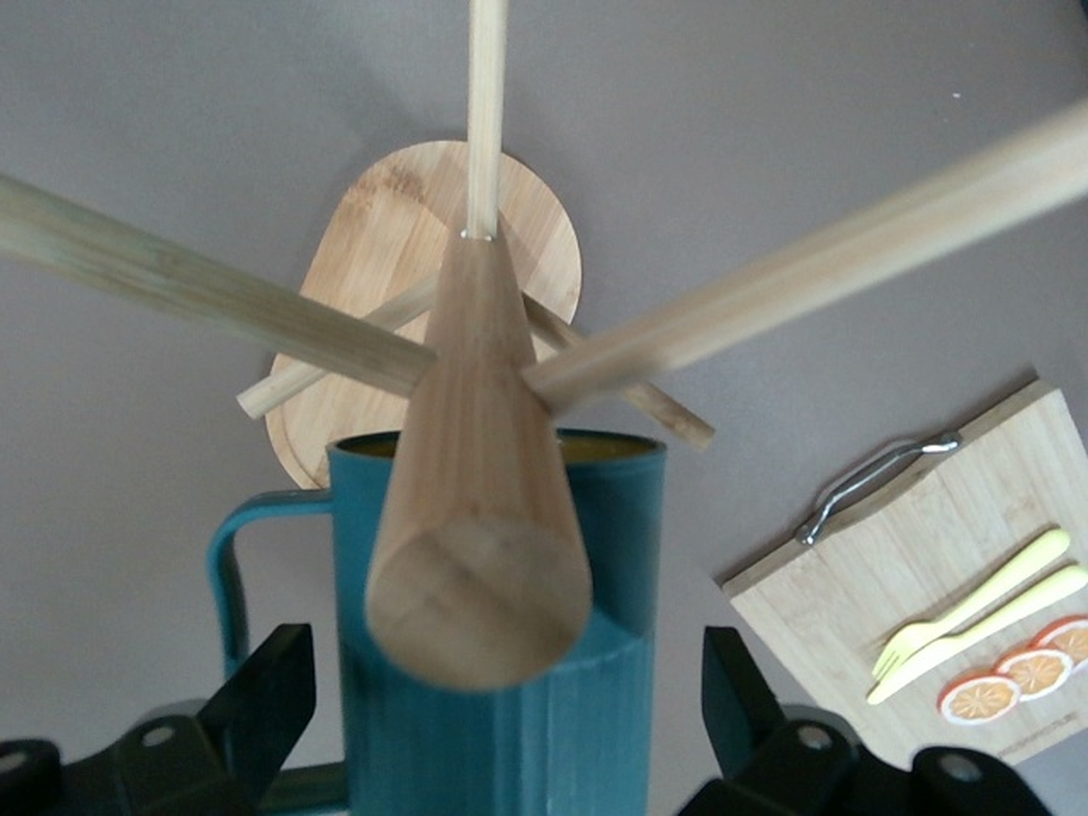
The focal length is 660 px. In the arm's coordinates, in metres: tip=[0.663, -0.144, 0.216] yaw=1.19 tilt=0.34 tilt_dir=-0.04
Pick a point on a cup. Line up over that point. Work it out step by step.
Cup: at (514, 748)
Going straight down, the gripper lands at: (482, 369)
Offset right in the image ≈ 0.000 m
Offset up in the image ≈ 0.028 m (measured in the arm's xy plane; from this camera angle, the point appears below the landing spot)
Image right, in the arm's axes = (cos(yaw), sin(yaw)) = (cos(1.19), sin(1.19)) = (0.372, 0.928)
Image up, in the arm's axes = (-sin(yaw), cos(yaw)) = (-0.928, 0.372)
Move = offset right × image right + offset up × image up = 0.000 × (0.372, 0.928) + 0.028 × (-0.928, 0.372) = (-0.026, 0.010) m
Target = tip + move = (0.663, -0.144) + (-0.026, 0.010) = (0.637, -0.134) m
Length of the move = √((-0.026)² + 0.010²) = 0.028 m
Lined up before the move (within 0.02 m)? 0.028 ≥ 0.02, so no
